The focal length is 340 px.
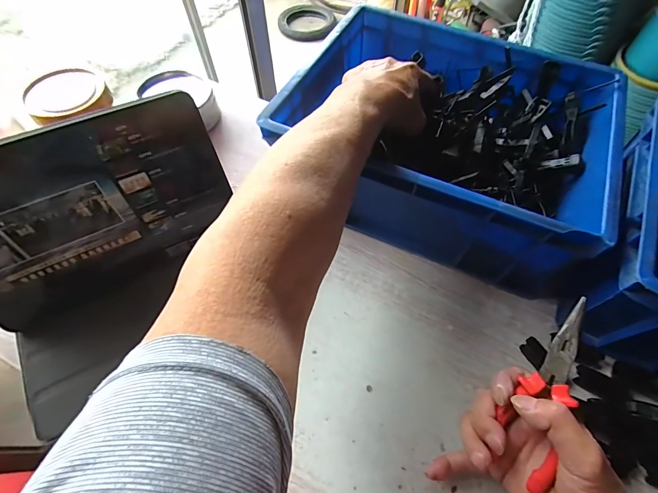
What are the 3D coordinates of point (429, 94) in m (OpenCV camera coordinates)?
(0.118, -0.176, 0.393)

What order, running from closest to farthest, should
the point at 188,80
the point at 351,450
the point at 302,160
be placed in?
the point at 302,160 → the point at 351,450 → the point at 188,80

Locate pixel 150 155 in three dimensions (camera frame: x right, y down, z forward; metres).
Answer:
(-0.164, -0.084, 0.321)

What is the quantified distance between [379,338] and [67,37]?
256.0cm

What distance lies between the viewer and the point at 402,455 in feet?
0.979

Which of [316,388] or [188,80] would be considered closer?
[316,388]

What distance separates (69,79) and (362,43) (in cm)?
36.1

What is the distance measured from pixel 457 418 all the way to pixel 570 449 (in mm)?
103

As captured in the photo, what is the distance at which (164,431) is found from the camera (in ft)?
0.388

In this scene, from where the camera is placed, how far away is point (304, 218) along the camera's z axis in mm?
200

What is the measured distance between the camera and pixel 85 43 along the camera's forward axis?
196.2 cm

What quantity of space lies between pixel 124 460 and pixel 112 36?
2606 millimetres

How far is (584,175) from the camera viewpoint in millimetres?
341

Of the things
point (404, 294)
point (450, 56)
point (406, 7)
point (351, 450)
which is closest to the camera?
point (351, 450)

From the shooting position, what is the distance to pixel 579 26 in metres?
0.967

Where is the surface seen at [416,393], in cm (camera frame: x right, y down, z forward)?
(8.7, 14.6, 32.7)

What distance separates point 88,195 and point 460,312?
38.5cm

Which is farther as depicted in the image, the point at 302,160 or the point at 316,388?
the point at 316,388

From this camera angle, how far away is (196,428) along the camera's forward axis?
0.122 meters

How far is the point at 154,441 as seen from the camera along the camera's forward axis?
11.6 cm

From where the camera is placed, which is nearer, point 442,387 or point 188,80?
point 442,387

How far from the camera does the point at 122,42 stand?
200.9 cm

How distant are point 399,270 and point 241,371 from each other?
0.929 feet
